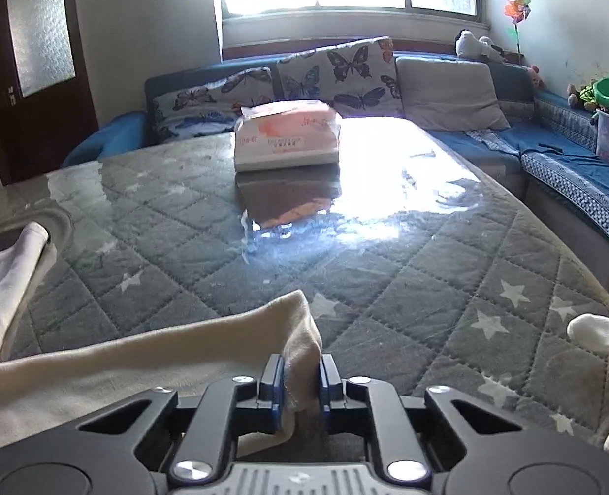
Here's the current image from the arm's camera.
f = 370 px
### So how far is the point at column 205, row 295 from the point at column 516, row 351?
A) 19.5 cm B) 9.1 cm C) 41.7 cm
A)

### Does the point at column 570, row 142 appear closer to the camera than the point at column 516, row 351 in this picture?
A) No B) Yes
A)

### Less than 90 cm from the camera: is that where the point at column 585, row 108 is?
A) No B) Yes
A)

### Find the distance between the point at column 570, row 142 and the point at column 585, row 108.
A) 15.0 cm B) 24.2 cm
B)

